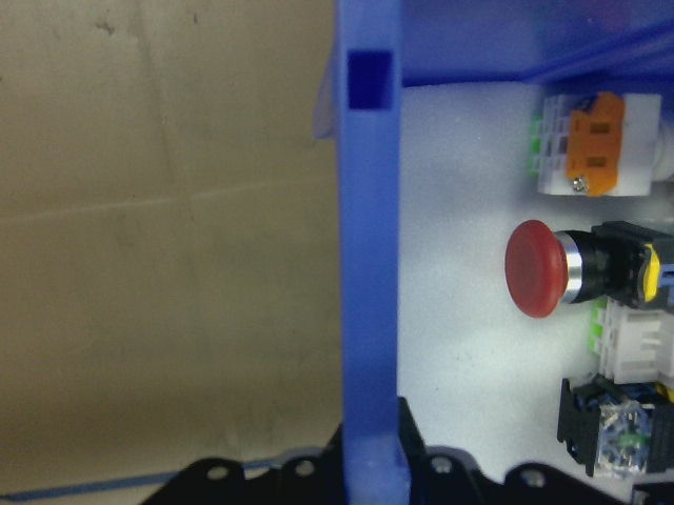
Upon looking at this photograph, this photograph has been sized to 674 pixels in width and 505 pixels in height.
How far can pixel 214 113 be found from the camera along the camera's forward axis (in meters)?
0.349

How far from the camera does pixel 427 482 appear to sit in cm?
11.1

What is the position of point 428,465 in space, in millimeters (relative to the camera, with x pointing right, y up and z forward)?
(21, -52, 117)

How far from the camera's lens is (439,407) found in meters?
0.266

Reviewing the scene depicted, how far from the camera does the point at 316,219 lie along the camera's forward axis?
36.9 cm

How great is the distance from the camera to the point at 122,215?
1.179 feet

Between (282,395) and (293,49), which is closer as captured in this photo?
(293,49)

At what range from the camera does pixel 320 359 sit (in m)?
0.392

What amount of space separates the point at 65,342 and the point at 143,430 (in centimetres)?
9.4

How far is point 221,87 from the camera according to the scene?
0.345 metres

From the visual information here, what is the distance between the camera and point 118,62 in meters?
0.338

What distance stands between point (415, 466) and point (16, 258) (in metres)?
0.358

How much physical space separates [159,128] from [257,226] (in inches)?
3.86

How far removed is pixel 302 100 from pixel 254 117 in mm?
37

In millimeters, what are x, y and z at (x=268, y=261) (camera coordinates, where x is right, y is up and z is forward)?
(-56, -7, 373)

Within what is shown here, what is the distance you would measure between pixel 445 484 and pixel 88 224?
0.335m

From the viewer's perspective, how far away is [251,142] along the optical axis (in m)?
0.354

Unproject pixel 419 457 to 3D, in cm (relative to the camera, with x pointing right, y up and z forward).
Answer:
(2.0, -5.2, 12.3)

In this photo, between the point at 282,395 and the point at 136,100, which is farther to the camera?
the point at 282,395

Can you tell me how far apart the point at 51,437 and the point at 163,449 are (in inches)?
3.55
